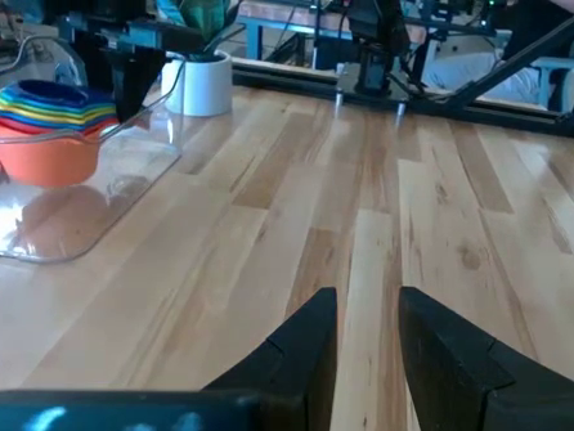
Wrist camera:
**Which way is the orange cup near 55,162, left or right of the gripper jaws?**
For the orange cup near 55,162, it's left.

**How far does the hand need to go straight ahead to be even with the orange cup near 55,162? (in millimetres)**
254 millimetres more.

